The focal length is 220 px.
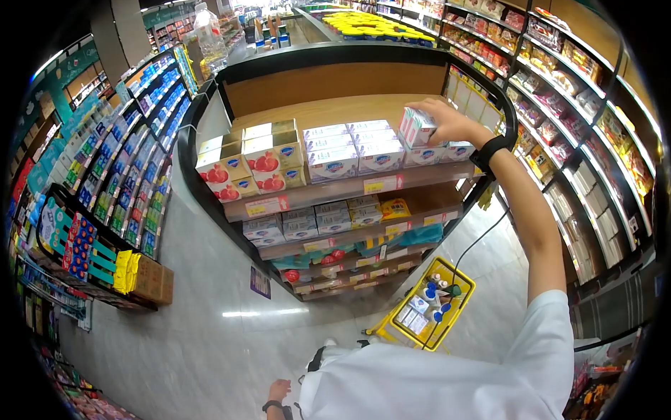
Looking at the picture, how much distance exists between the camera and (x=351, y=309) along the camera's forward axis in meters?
1.359

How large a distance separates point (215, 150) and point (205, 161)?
0.089 feet

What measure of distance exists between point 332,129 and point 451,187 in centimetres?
56.3

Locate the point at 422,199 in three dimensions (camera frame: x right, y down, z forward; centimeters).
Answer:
(32.6, -4.1, 77.5)

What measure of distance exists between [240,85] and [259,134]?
0.303 metres

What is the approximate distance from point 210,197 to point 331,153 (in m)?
0.263

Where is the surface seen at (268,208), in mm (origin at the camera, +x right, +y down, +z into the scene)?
(-143, -4, 454)

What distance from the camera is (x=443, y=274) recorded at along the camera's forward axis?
1.015m

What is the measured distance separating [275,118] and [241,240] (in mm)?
358

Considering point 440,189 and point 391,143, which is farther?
point 440,189

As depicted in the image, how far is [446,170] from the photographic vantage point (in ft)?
1.674

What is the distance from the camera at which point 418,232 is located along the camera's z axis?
86.2 cm

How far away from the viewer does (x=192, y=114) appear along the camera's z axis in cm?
32.6

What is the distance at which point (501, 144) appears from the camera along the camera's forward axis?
27.1 cm

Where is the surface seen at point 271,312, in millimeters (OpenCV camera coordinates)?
(-442, 695, 1334)

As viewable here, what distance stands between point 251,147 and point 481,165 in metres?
0.416

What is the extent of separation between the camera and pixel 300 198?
1.524 ft

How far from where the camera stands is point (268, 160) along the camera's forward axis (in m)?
0.366

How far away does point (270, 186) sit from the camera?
0.428m

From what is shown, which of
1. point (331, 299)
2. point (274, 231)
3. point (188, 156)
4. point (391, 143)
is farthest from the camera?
point (331, 299)

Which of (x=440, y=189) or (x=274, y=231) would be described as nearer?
(x=274, y=231)

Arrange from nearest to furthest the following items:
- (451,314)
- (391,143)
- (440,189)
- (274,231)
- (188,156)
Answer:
(188,156) → (391,143) → (274,231) → (440,189) → (451,314)

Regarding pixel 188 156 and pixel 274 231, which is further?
pixel 274 231
